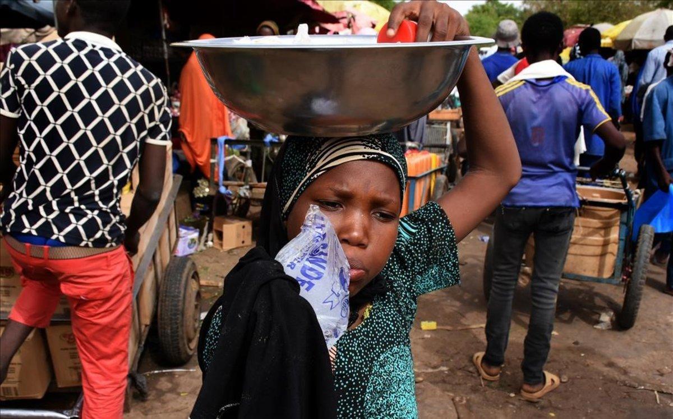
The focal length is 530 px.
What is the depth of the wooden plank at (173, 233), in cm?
430.9
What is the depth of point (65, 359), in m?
2.83
